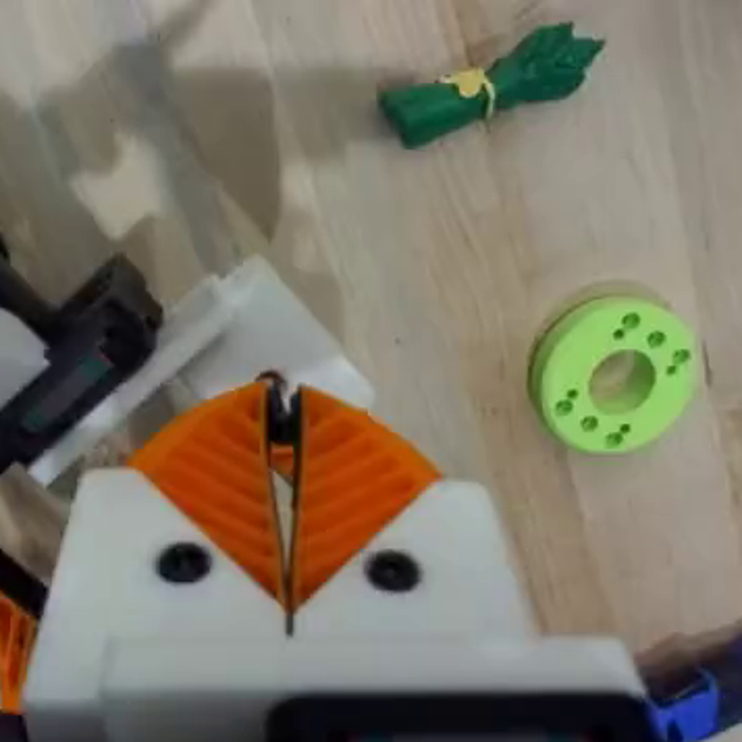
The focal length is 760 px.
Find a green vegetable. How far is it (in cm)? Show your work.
Pixel: (535, 73)
Edges: (393, 128), (602, 41)
Size in the image = √((602 - 393)² + (128 - 41)²) = 226 px
True size ≈ 10.2 cm
Depth = focal length · true size / size in the image = 760 · 10.2 / 226 = 34.3 cm
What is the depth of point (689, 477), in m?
0.46
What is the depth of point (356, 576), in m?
0.13
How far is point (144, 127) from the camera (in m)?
0.37
